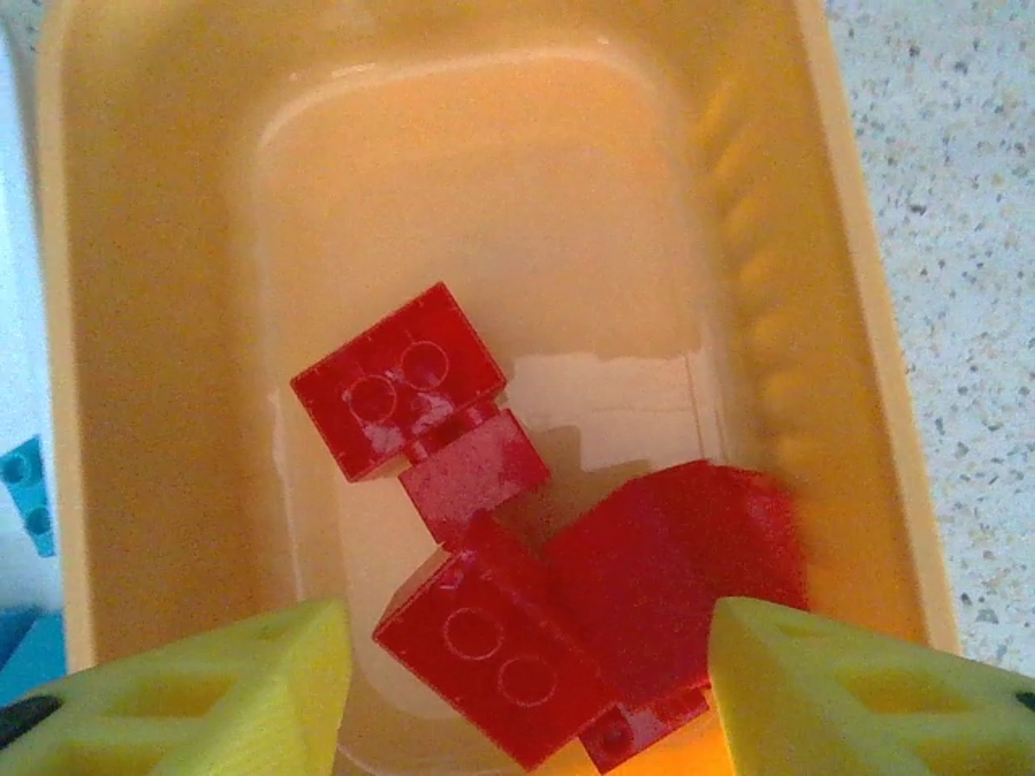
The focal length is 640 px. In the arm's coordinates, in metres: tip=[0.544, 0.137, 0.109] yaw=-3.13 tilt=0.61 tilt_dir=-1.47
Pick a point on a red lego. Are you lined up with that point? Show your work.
Red lego: pixel (473, 623)
Spot straight below the gripper: (541, 583)
Error right in the picture ≈ -0.015 m
Error up in the picture ≈ -0.008 m
Picture right, in the arm's axes = (cos(yaw), sin(yaw)) = (cos(-3.13), sin(-3.13)) = (-1.000, -0.012)
Picture up, in the arm's axes = (-sin(yaw), cos(yaw)) = (0.012, -1.000)
Move = error right × picture right + error up × picture up = -0.015 × (-1.000, -0.012) + (-0.008) × (0.012, -1.000) = (0.015, 0.008) m
Target = tip + move = (0.544, 0.137) + (0.015, 0.008) = (0.559, 0.145) m
Length of the move = √(0.015² + 0.008²) = 0.017 m
Lined up (within 0.02 m)? 0.017 < 0.02, so yes
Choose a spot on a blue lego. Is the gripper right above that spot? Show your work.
Blue lego: pixel (23, 464)
Spot straight below the gripper: (541, 583)
Error right in the picture ≈ -0.145 m
Error up in the picture ≈ 0.028 m
Picture right, in the arm's axes = (cos(yaw), sin(yaw)) = (cos(-3.13), sin(-3.13)) = (-1.000, -0.012)
Picture up, in the arm's axes = (-sin(yaw), cos(yaw)) = (0.012, -1.000)
Move = error right × picture right + error up × picture up = -0.145 × (-1.000, -0.012) + 0.028 × (0.012, -1.000) = (0.145, -0.026) m
Target = tip + move = (0.544, 0.137) + (0.145, -0.026) = (0.689, 0.111) m
Length of the move = √(0.145² + (-0.026)²) = 0.147 m
Lined up (within 0.02 m)? 0.147 ≥ 0.02, so no
